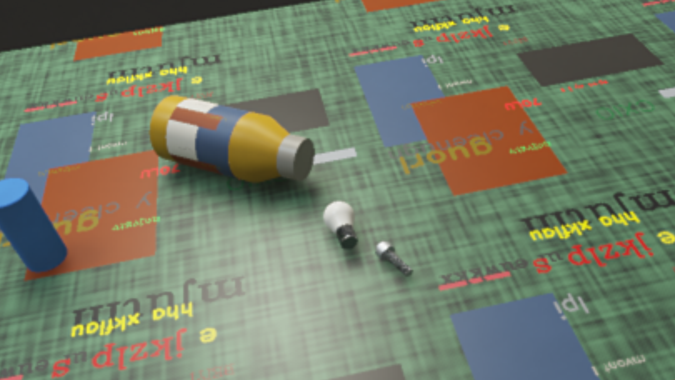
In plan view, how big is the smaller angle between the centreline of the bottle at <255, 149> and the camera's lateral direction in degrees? Roughly 27 deg.
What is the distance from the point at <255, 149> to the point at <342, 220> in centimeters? Roughly 8.1 cm.
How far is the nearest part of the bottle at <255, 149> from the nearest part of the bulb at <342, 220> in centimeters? Roughly 3.5 cm.
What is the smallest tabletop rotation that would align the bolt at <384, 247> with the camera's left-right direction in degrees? Roughly 55 deg.
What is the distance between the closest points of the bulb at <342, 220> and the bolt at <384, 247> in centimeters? Roughly 1.3 cm.
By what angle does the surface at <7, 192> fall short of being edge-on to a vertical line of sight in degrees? Roughly 90 deg.
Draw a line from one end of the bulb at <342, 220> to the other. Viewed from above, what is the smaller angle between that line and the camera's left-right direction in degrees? Roughly 76 deg.
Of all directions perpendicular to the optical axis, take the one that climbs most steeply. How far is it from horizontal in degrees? Roughly 50 deg.
